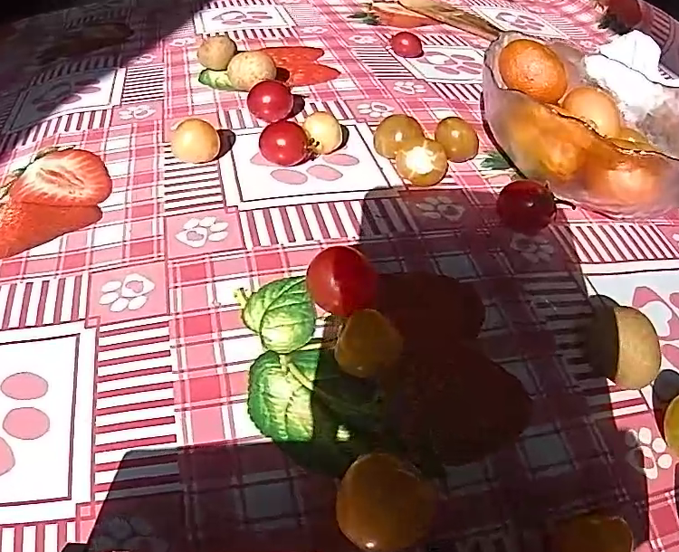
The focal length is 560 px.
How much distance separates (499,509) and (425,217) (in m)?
0.126

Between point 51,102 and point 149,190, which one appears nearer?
point 149,190

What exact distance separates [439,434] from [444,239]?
9.0cm

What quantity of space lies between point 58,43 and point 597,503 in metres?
0.485

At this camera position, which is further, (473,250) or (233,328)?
(473,250)

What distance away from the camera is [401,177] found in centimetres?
25.2

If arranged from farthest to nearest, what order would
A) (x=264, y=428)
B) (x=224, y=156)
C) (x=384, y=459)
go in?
1. (x=224, y=156)
2. (x=264, y=428)
3. (x=384, y=459)

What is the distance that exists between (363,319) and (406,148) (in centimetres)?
10.7

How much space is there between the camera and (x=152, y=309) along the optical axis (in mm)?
184

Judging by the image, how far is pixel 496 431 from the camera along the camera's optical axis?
6.16 inches

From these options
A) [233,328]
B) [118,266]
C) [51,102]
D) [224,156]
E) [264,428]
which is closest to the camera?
[264,428]

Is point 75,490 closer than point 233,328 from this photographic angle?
Yes

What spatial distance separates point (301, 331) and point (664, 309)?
0.495 ft

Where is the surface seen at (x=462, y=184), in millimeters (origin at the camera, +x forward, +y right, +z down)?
(252, 56, -44)

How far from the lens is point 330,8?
46.3 centimetres

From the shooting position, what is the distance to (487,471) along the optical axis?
0.147m

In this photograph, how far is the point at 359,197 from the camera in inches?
9.36

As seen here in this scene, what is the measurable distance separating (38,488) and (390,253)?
0.146 metres

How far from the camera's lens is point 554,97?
0.851ft

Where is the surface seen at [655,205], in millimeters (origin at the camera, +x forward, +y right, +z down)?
(225, 143, -39)

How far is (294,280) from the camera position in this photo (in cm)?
19.7

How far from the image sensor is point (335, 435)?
0.152 meters

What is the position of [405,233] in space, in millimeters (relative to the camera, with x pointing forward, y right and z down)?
(221, 26, -17)
